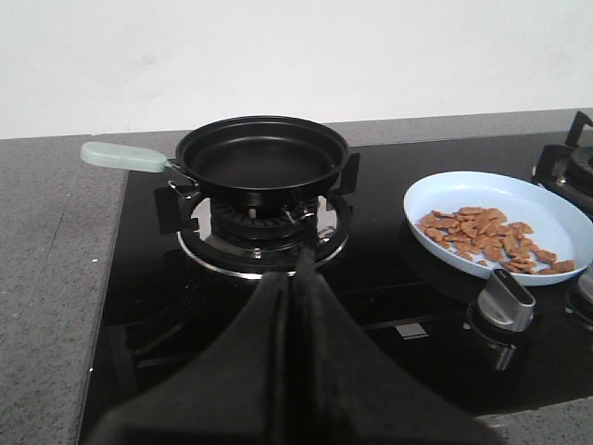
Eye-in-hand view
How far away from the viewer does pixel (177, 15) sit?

23.7 in.

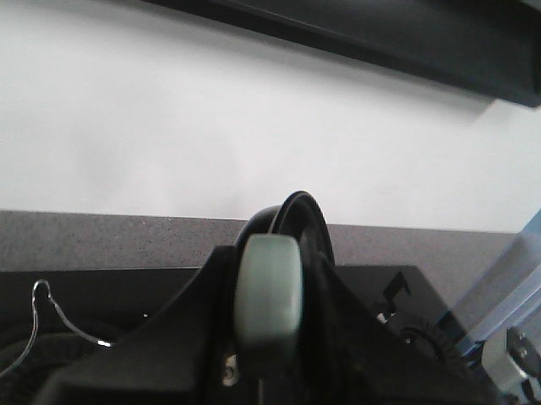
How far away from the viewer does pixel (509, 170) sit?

32.7 in.

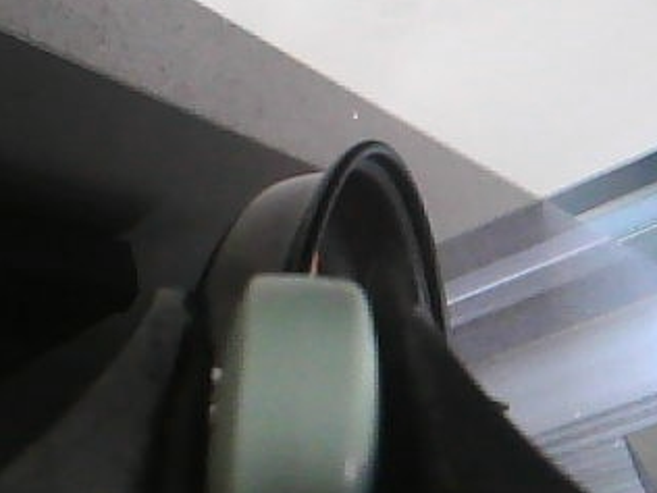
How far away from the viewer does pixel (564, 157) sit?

40.0 in.

